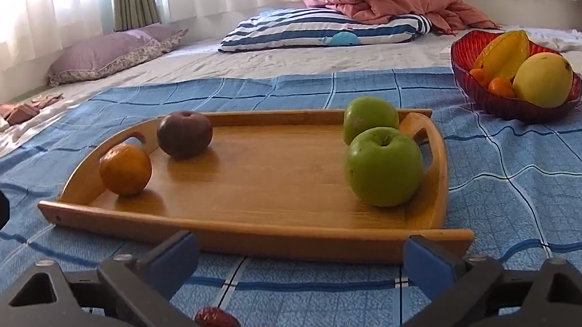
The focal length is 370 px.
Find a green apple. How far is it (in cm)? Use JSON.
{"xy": [383, 161], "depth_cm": 25.9}
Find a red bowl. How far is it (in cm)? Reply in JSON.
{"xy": [465, 49], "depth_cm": 54.0}
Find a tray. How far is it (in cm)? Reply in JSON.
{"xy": [269, 192], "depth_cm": 32.5}
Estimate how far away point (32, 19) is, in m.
1.121
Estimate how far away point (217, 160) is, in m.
0.398
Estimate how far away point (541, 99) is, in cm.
40.7
